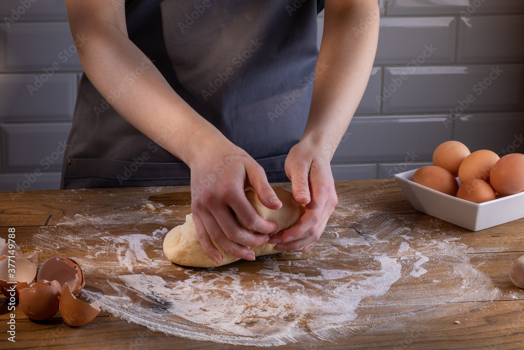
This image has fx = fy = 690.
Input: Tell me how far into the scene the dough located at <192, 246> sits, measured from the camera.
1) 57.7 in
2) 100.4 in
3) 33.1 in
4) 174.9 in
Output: 3)
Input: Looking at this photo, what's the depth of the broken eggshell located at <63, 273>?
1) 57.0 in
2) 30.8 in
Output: 2)
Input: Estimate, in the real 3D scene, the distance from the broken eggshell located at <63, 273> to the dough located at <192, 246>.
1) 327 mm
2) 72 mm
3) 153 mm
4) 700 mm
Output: 3)
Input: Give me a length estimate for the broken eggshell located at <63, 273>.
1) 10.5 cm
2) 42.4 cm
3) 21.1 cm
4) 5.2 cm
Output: 4)
